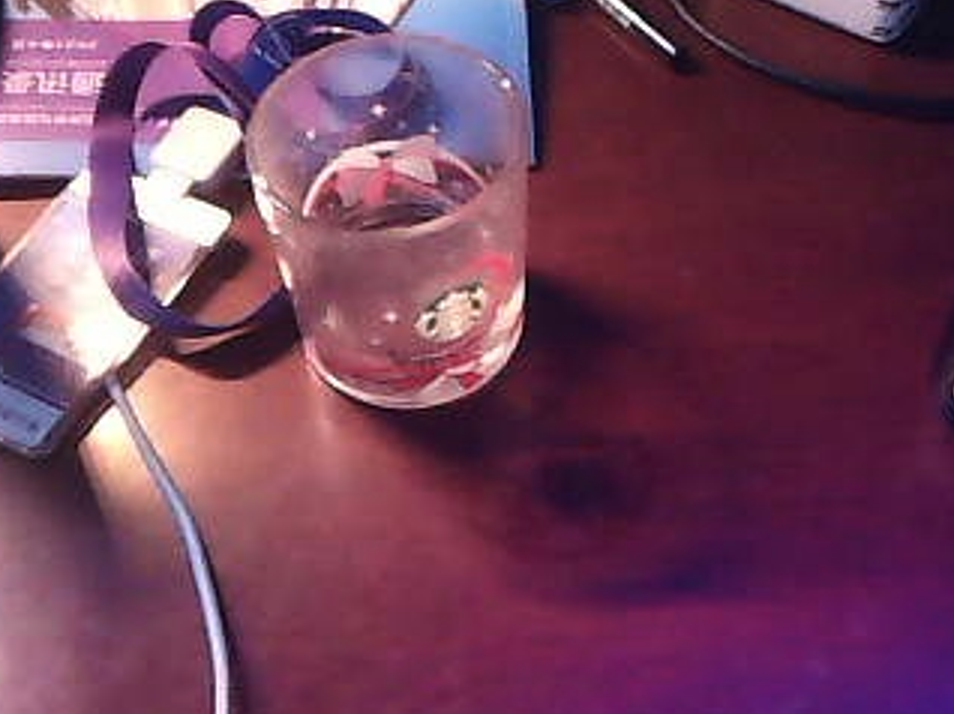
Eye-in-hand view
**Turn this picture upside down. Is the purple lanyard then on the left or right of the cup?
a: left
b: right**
b

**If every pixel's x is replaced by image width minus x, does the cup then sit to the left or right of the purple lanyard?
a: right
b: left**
b

